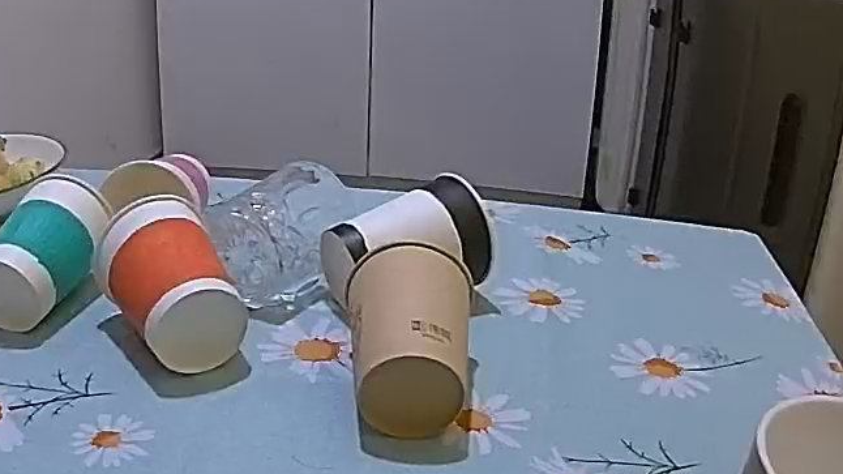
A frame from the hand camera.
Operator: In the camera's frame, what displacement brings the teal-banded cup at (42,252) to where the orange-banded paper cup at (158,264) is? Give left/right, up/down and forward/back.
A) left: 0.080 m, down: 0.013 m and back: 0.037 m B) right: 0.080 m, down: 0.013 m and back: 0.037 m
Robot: B)
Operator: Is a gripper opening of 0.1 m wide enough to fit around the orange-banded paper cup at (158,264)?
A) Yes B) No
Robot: A)
